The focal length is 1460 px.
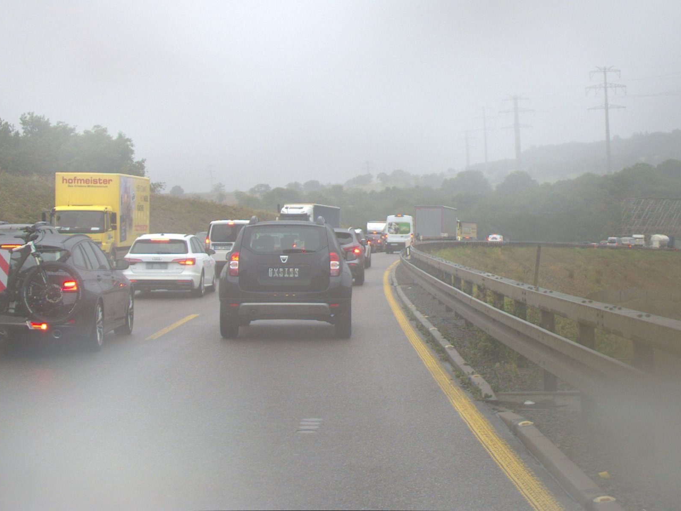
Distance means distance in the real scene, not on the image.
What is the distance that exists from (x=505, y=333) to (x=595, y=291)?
1074 millimetres

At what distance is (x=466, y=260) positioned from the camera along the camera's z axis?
1604 centimetres

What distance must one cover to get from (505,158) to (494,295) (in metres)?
1.51

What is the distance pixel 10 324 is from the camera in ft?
52.0

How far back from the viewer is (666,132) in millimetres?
15749

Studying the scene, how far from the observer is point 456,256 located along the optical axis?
1606 centimetres

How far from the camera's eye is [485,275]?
630 inches

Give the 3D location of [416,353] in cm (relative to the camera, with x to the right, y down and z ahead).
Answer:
(84, 107, 1605)

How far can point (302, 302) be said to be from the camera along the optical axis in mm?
19018

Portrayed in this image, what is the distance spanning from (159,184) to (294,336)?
12.0 ft

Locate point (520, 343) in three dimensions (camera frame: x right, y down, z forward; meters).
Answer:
(1.96, 0.95, 15.96)

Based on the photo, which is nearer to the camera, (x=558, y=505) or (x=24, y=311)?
(x=558, y=505)

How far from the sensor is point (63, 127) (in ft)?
52.6

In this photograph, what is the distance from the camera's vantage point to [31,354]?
52.3ft

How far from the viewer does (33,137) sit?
15.9 metres

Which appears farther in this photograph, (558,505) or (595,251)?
(595,251)

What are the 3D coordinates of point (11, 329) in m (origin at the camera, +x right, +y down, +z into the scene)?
(-3.60, 0.80, 15.86)

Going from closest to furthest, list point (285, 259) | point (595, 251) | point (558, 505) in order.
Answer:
point (558, 505) < point (595, 251) < point (285, 259)

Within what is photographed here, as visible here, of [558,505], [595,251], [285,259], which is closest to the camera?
[558,505]

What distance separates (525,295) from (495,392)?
1.11 meters

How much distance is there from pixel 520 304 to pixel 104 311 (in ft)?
15.5

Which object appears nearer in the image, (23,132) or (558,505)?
(558,505)

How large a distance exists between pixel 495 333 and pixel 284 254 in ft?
13.1
